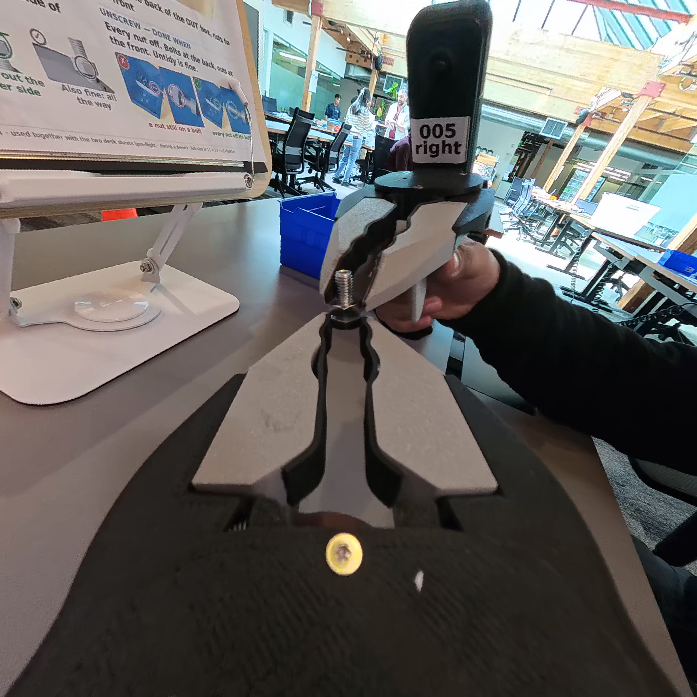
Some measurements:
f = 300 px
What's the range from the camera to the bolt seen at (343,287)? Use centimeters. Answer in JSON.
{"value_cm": 12.9}

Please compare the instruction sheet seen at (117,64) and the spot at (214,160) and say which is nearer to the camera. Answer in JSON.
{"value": "instruction sheet seen at (117,64)"}

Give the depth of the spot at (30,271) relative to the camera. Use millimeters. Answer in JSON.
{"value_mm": 338}

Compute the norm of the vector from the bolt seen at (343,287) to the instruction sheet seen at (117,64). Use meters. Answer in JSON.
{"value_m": 0.236}

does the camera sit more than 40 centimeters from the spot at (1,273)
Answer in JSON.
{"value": false}

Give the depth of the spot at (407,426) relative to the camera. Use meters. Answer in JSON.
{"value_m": 0.077}

